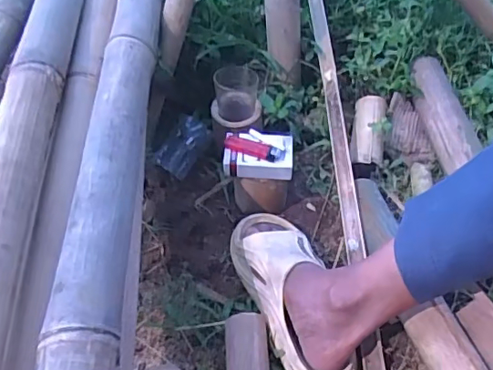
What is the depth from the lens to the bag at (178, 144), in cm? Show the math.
Edge pixels: (202, 120), (166, 172)
Real span across the view ≈ 10.3 cm
Apparent span = sqrt((202 - 166)^2 + (172 - 120)^2) = 63 px
Focal length ≈ 520 px
Depth = focal length * real span / apparent span = 520 * 10.3 / 63 = 85.0 cm
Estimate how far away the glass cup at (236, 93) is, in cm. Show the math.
Edge pixels: (235, 65), (235, 129)
Real span across the view ≈ 10.0 cm
Apparent span = 129 - 65 = 64 px
Depth = focal length * real span / apparent span = 520 * 10.0 / 64 = 81.2 cm
